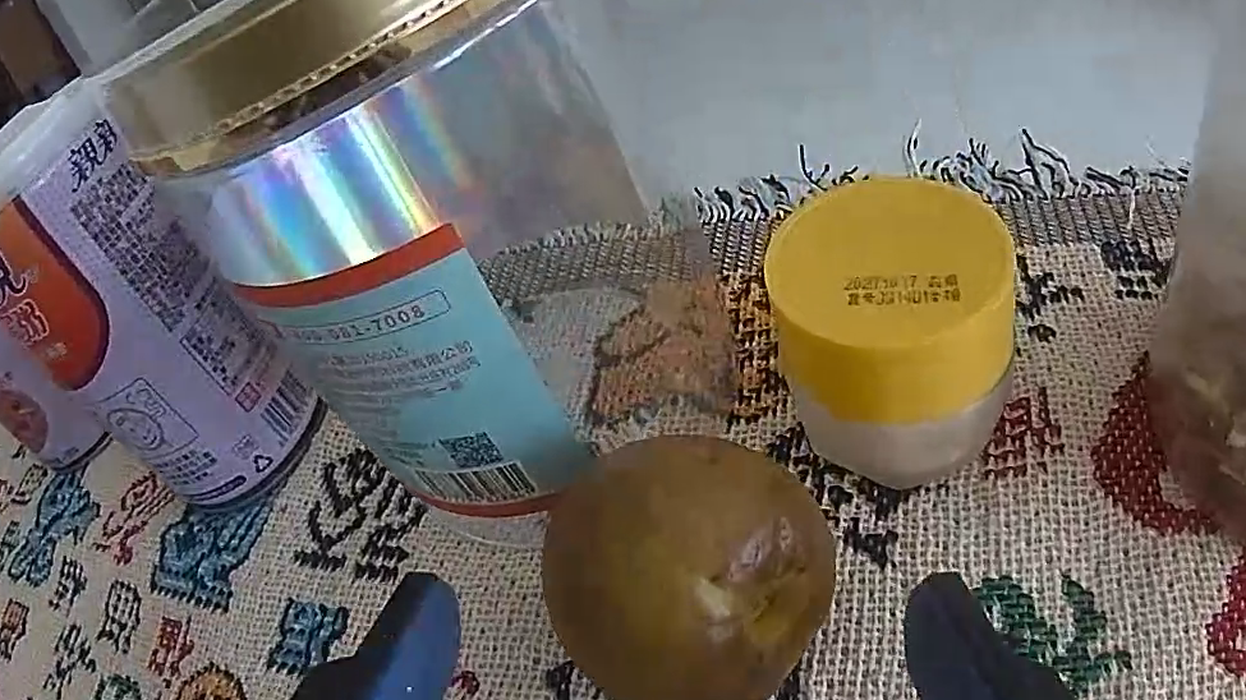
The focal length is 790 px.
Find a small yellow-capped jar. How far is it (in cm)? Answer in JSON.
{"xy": [892, 326], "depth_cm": 12.3}
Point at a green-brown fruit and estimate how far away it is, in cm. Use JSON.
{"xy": [690, 578], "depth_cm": 11.0}
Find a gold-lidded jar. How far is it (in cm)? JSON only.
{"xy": [385, 219], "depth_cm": 10.2}
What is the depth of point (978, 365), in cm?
12.6
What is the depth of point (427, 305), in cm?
11.3
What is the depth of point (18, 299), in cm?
13.5
